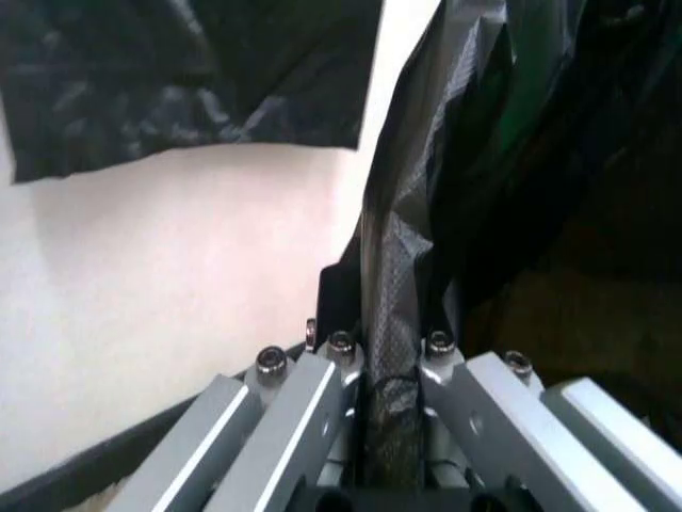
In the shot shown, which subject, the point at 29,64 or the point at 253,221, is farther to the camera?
the point at 253,221

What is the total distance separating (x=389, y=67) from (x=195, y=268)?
12.48 inches

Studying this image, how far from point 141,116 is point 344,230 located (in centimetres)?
31.3

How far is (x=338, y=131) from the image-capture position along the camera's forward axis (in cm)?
39.9

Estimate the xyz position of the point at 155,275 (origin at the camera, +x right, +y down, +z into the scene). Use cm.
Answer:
(-18.9, 1.4, 35.6)

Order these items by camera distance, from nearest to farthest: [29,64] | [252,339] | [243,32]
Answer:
[29,64]
[243,32]
[252,339]

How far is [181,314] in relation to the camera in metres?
0.39

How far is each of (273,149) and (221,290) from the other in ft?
0.46

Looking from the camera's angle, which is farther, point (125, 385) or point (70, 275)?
point (125, 385)

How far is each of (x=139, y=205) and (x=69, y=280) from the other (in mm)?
76

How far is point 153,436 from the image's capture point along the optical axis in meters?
0.41

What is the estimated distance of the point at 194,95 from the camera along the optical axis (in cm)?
29.5

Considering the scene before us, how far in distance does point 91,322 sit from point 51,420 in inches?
3.43

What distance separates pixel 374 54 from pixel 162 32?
217mm

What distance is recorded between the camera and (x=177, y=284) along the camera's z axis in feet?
1.24

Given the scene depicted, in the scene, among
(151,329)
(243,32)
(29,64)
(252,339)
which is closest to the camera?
(29,64)

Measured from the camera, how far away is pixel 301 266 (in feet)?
1.62

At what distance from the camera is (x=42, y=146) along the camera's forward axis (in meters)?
0.21

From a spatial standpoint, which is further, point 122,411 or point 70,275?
point 122,411

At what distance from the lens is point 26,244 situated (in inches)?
10.78

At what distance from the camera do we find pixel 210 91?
1.001 feet

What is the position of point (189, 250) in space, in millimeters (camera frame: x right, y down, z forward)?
(-161, -6, 371)

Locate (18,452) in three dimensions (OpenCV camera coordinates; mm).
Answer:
(-305, 139, 329)
